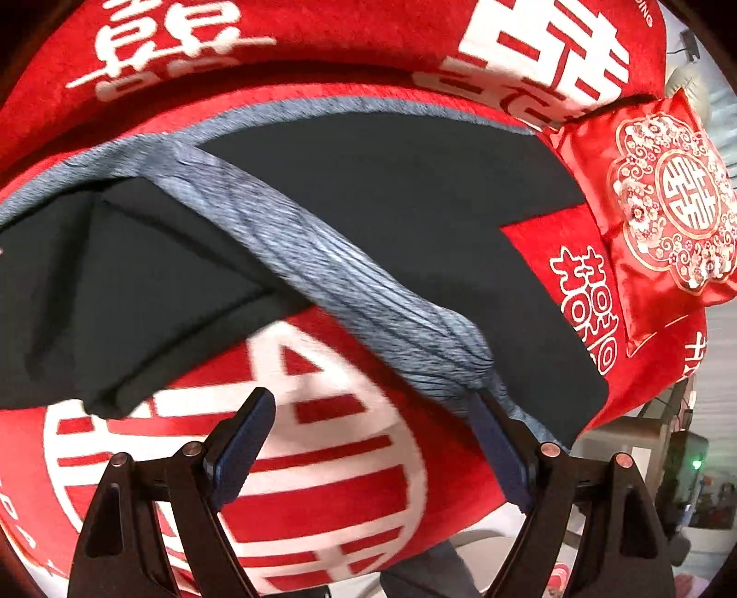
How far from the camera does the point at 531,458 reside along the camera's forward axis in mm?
66

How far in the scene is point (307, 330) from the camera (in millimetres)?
159

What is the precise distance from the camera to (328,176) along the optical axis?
17.4 cm

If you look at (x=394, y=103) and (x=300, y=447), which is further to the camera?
(x=394, y=103)

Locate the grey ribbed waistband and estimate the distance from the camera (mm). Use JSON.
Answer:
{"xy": [346, 285], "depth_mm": 159}

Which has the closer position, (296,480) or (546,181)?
(296,480)

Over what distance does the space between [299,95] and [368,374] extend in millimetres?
239

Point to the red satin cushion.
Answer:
(668, 198)

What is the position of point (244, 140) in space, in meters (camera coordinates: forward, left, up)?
(0.163, 0.091, 0.127)

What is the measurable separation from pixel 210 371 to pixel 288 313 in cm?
5.6

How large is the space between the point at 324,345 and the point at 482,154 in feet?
0.78

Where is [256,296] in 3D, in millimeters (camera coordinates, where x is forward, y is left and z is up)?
(150, 63, 10)

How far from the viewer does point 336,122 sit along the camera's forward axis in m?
0.19

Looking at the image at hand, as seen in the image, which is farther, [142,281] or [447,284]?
[447,284]

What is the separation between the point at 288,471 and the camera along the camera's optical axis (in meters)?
0.14

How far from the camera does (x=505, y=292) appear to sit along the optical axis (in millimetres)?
206

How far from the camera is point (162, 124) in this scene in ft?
0.50

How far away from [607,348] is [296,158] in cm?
39.4

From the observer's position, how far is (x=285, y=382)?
0.15 m

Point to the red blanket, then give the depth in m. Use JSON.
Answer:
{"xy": [323, 483], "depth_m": 0.150}
